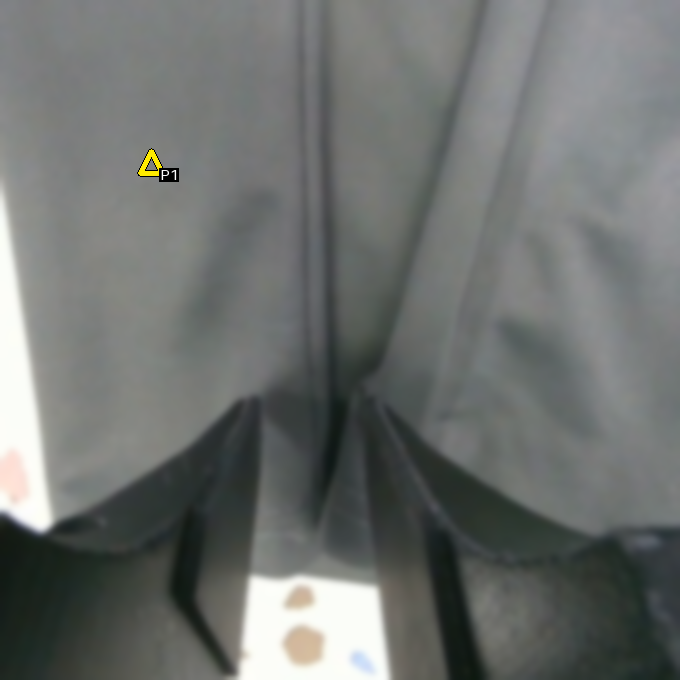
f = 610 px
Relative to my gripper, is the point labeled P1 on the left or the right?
Left
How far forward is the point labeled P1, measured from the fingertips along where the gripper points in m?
0.045 m
